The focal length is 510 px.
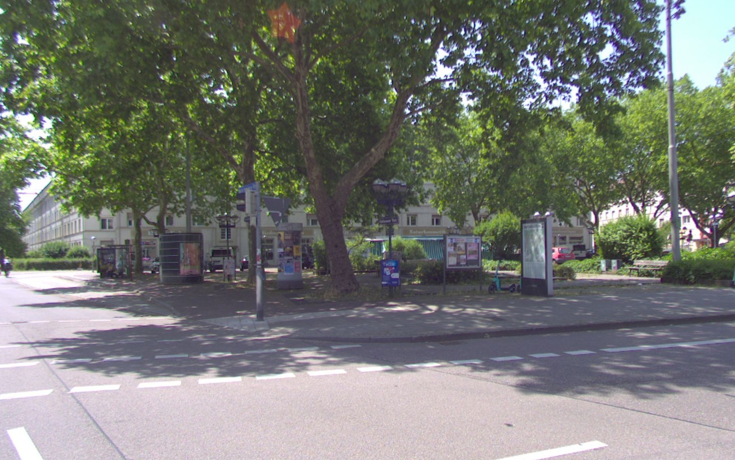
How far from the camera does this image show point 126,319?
1417 centimetres

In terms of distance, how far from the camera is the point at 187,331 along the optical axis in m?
11.5

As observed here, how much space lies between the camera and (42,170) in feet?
109

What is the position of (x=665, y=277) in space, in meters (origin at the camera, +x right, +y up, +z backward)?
(12.36, -1.91, -20.52)

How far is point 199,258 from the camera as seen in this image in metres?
28.3

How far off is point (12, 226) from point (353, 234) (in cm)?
6696

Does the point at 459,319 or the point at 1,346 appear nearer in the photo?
the point at 1,346

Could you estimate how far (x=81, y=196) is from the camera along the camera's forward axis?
40.7m

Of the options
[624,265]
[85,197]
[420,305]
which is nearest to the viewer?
[420,305]

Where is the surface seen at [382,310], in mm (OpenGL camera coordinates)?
(404, -2080, -13366)

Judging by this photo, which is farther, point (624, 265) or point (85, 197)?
point (85, 197)

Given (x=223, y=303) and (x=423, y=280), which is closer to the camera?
(x=223, y=303)

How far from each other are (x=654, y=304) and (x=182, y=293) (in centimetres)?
1851

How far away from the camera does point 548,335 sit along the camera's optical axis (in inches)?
390

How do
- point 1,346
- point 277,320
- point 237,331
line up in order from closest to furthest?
point 1,346, point 237,331, point 277,320

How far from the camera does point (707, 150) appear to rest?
47764 mm

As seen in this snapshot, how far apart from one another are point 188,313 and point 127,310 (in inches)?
144

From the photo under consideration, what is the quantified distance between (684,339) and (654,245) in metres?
18.8

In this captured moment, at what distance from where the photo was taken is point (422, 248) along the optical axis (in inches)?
1483

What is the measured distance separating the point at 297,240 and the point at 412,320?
439 inches

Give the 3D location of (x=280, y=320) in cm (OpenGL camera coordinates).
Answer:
(-213, -219, -1255)

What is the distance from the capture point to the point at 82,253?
62426 mm

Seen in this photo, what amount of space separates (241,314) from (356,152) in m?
14.2
